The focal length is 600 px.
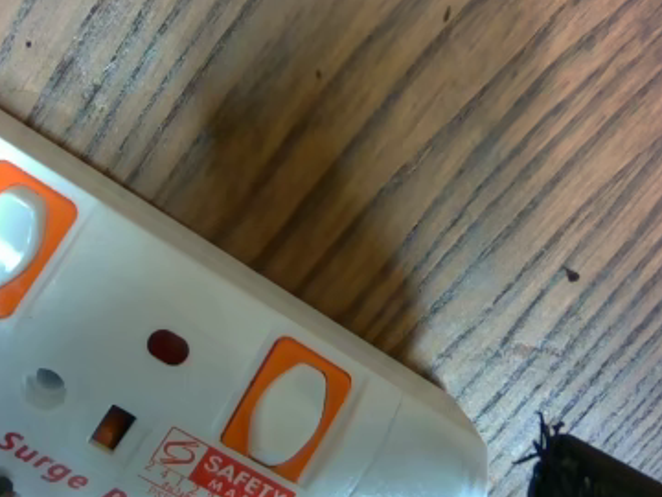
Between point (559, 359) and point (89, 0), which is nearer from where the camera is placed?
point (89, 0)

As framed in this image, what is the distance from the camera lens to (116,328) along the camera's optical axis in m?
0.095

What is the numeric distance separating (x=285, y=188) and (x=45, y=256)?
0.152ft

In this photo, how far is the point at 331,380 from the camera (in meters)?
0.104

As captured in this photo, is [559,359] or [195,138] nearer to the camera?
[195,138]

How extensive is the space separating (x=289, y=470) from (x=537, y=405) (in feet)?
0.202

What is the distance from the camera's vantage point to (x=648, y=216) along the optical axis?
0.422ft

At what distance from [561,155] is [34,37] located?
102 millimetres

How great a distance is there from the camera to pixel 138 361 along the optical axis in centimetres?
9.6

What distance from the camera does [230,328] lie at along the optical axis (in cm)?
9.9

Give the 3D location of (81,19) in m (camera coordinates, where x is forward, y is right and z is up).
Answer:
(0.102, -0.045, 0.041)

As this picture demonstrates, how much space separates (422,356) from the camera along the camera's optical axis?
0.129m

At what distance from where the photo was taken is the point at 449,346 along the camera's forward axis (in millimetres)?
129

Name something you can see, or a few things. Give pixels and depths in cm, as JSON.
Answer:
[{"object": "socket", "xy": [129, 380], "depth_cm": 9.6}]

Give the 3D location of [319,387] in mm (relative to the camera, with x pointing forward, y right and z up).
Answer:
(104, -2, -24)

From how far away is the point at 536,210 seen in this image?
0.409 feet

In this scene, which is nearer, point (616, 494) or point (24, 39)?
point (616, 494)

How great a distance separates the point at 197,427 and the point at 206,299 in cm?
2.2
